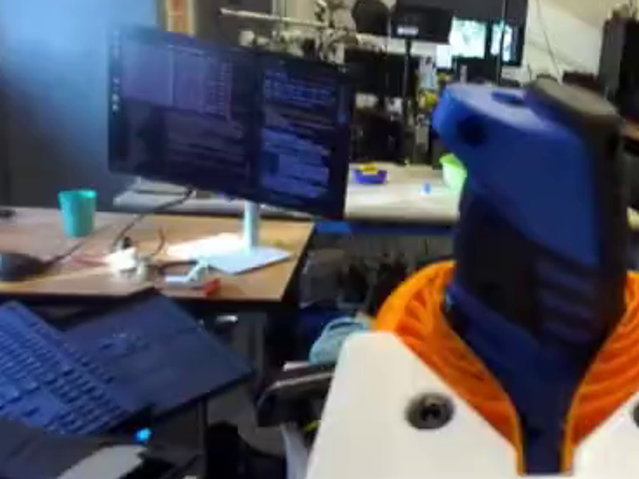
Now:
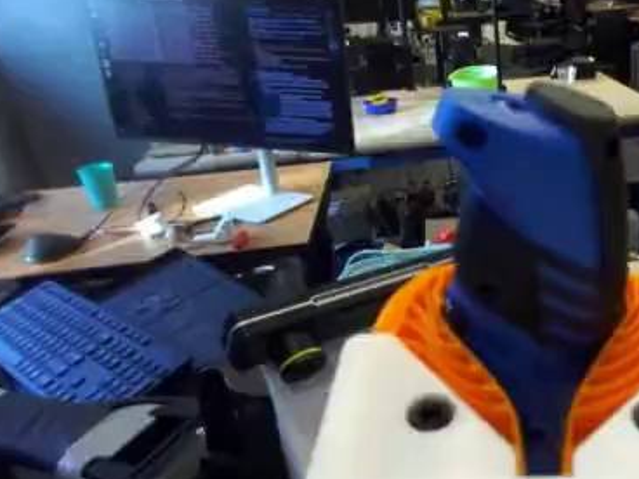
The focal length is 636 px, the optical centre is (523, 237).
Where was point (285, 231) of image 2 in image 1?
[258, 285]
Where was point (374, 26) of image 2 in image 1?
[371, 98]
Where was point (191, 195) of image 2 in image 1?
[170, 235]
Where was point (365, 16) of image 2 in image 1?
[365, 88]
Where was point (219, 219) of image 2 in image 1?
[195, 264]
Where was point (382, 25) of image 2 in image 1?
[381, 98]
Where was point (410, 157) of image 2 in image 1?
[388, 229]
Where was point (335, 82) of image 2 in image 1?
[338, 151]
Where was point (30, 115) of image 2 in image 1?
[16, 131]
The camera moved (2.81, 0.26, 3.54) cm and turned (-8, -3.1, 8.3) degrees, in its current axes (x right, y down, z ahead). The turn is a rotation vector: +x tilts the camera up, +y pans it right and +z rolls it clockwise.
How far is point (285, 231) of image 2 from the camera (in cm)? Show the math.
Match in image 1: (258, 285)
Lens distortion: small
Without the rotation = (258, 285) rotated by (8, 3.1, -8.3) degrees = (302, 231)
Parallax in x = 302 - 285 = 17 px
Pixels from centre = 302 - 523 = -221 px
Depth = (focal length * move right - pixels from centre * move ahead) / parallax = (636 * 2.81 - (-221) * 3.54) / 17 = (1787.16 - (-782.34)) / 17 = 2569.5 / 17 = 151.1 cm
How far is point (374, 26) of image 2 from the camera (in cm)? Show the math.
Match in image 1: (371, 98)
Lens distortion: small
Without the rotation = (371, 98) rotated by (8, 3.1, -8.3) degrees = (376, 26)
Parallax in x = 376 - 374 = 2 px, too small to triangulate
Depth: about 460.3 cm
